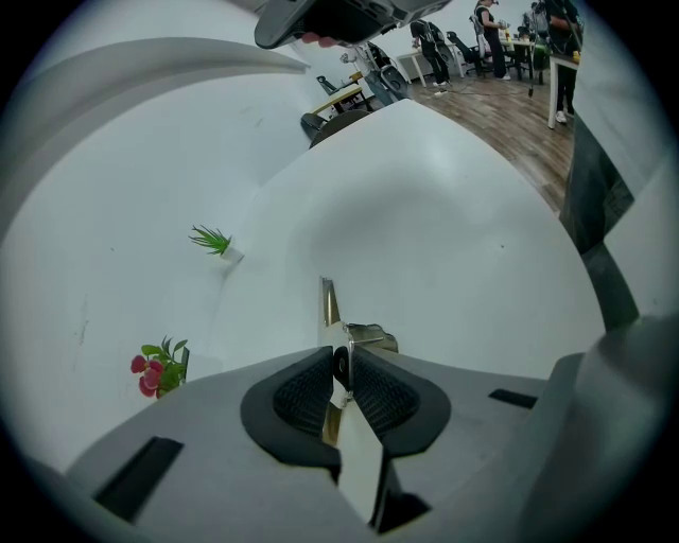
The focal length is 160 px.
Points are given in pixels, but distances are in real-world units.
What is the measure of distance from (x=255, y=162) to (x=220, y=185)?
0.816 feet

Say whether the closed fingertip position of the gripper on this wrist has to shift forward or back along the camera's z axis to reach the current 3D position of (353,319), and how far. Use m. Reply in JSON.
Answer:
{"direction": "forward", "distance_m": 0.043}

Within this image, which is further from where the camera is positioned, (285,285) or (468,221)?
(285,285)

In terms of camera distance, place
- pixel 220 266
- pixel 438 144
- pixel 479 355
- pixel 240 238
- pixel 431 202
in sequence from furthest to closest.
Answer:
pixel 240 238 > pixel 220 266 > pixel 438 144 > pixel 431 202 > pixel 479 355

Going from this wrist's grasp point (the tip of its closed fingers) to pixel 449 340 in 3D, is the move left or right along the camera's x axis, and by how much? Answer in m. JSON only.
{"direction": "right", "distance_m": 0.076}

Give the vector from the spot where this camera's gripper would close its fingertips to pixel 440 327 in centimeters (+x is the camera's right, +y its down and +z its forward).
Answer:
(7.2, -0.8, 0.1)

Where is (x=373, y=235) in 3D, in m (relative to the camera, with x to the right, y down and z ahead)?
(0.040, -0.040, 0.181)

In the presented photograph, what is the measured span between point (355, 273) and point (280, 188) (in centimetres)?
41.1

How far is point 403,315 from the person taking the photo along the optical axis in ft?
0.427

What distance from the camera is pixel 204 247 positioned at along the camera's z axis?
35.5 centimetres

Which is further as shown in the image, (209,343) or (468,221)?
(209,343)

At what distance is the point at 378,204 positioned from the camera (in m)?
0.198

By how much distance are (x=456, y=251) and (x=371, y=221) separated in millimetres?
104

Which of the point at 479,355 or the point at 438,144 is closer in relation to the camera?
the point at 479,355

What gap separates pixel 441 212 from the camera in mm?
147

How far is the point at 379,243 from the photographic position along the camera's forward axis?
17.3 cm

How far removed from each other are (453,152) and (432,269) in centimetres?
18.5

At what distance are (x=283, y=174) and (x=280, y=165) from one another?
36.6 centimetres

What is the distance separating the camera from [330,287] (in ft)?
0.594

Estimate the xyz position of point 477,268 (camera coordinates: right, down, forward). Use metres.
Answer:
(0.116, -0.001, 0.110)

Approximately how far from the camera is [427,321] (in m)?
0.118

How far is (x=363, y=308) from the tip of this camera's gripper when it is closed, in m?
0.048

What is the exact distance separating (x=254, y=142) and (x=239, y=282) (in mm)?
719

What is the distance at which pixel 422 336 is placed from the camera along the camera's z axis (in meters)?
0.115

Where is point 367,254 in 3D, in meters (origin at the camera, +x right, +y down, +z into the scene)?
(0.031, -0.018, 0.176)

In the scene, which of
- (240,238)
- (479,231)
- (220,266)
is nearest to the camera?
(479,231)

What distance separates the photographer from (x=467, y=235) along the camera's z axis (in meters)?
0.125
